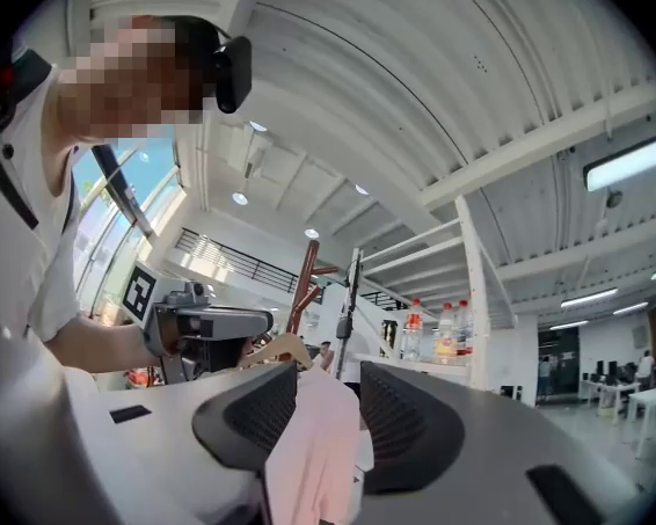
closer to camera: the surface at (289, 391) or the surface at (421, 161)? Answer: the surface at (289, 391)
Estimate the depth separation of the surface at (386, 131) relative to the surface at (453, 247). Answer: 22.9 inches
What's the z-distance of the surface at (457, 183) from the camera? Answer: 47.8 inches
